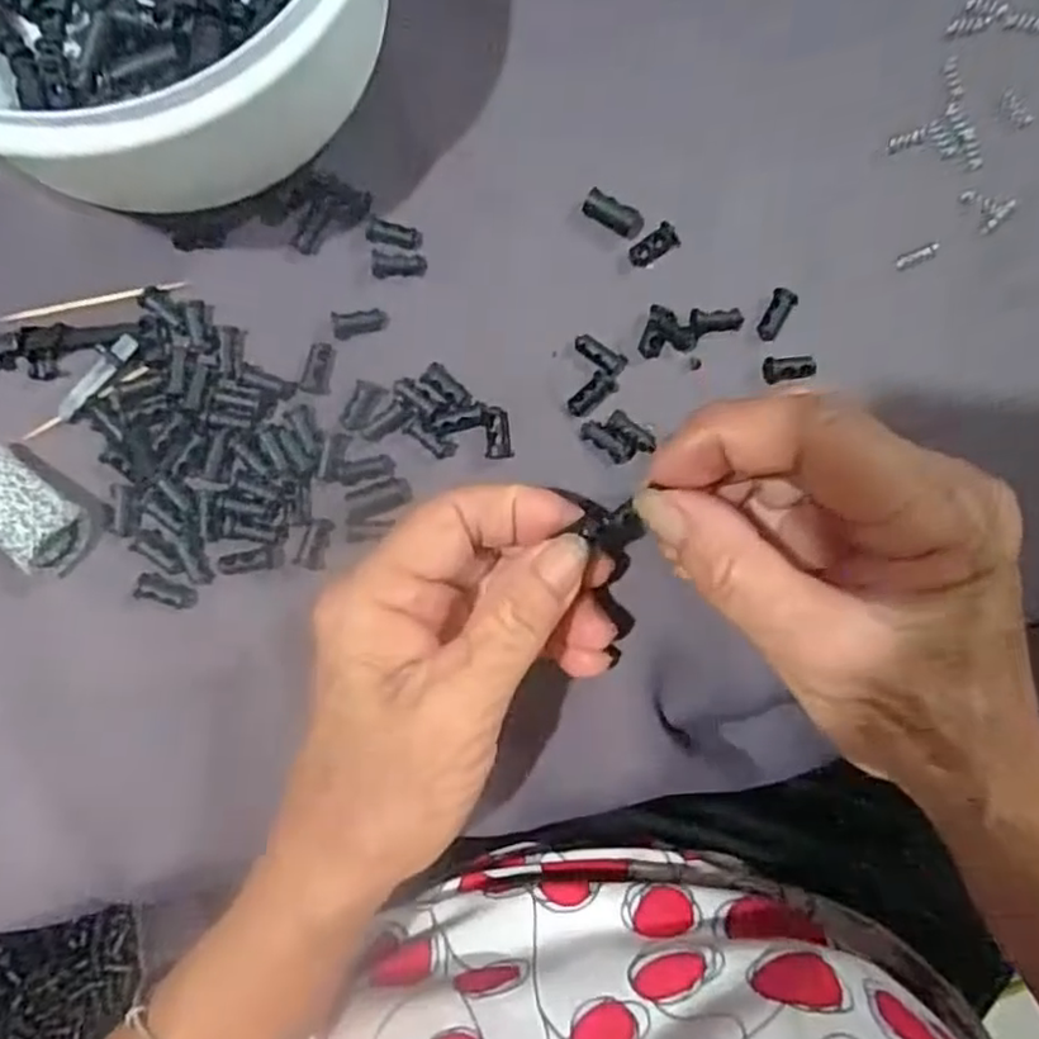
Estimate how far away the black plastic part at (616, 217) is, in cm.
26.7
